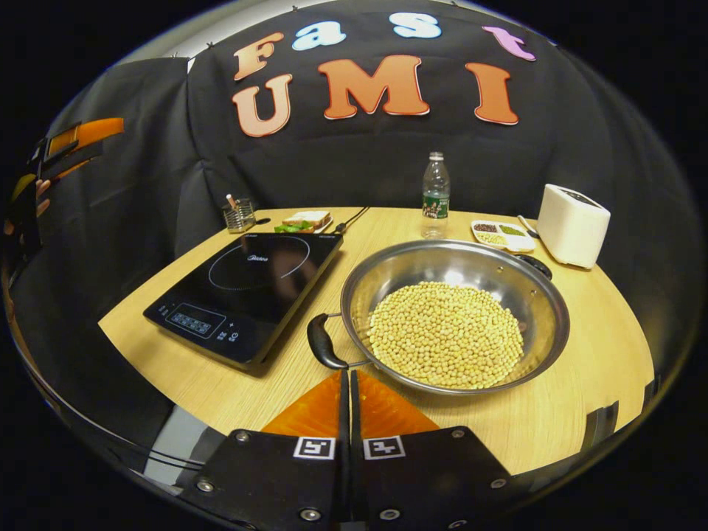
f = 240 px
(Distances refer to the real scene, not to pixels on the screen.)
The direct distance between point <527, 174> and point <232, 379> works out to 96.7 centimeters.
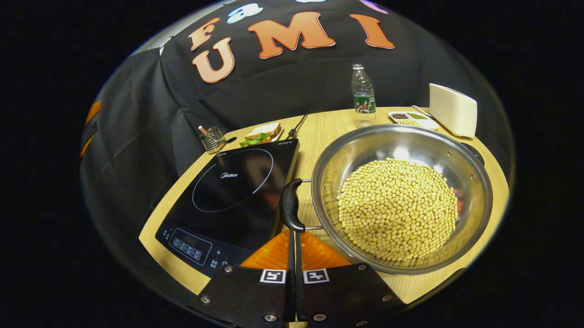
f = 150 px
The direct distance between point <196, 226> and point <354, 238> works out to 22.5 centimeters.
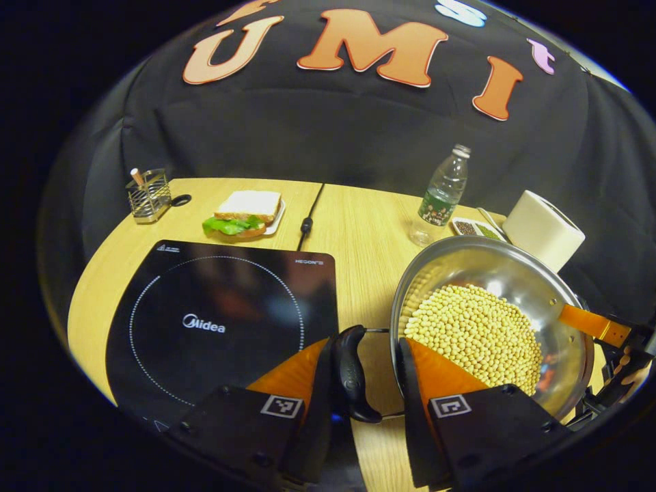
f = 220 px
The direct distance between point <493, 303> and point <255, 332> works out to 27.6 centimeters.
